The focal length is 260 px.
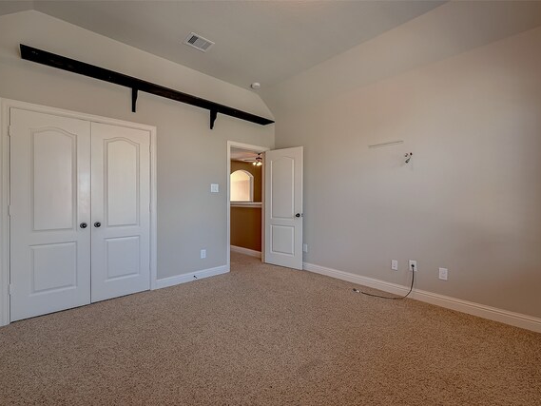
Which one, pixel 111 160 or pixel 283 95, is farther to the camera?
pixel 283 95

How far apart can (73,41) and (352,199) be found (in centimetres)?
373

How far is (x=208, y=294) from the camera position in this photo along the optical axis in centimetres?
325

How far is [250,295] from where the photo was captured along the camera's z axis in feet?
10.6

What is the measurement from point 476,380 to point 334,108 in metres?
3.41

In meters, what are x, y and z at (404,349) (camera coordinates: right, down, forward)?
(1.06, 1.15, 2.04)

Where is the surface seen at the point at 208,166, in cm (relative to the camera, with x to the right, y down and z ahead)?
(-92, -54, 394)

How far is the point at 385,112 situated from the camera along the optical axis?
10.9 feet

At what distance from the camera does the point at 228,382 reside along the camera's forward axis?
1691 millimetres

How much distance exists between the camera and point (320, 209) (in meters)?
4.10

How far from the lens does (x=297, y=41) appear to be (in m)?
2.99

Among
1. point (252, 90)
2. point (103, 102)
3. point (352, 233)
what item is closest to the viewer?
point (103, 102)

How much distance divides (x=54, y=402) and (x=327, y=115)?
409 cm

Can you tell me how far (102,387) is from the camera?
1.66m

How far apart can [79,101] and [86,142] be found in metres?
0.43

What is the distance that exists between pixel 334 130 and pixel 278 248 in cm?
216

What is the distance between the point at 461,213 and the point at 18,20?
15.6 ft

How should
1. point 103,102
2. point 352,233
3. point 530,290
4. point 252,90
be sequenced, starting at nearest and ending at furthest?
1. point 530,290
2. point 103,102
3. point 352,233
4. point 252,90

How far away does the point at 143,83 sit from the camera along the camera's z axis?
3061mm

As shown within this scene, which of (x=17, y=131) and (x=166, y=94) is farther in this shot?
(x=166, y=94)

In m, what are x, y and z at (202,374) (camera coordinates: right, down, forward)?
(-0.46, 1.15, 1.78)

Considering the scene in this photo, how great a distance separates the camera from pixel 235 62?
348 cm
